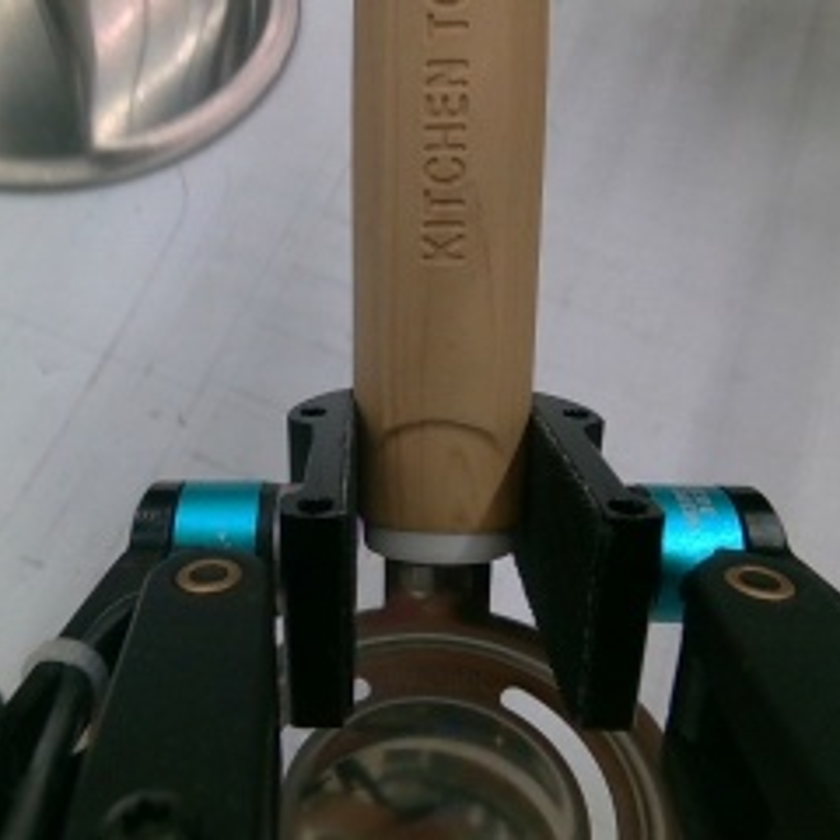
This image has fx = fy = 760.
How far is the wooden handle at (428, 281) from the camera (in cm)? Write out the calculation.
Actual size ≈ 2.2 cm
Edge pixels: (355, 281), (533, 281)
Size in the image = 533 - 355 = 178 px
Distance = focal length · actual size / size in the image = 760 · 2.2 / 178 = 9.4 cm
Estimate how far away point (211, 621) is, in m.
0.063
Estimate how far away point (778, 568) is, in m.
0.071
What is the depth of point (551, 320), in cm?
20.5
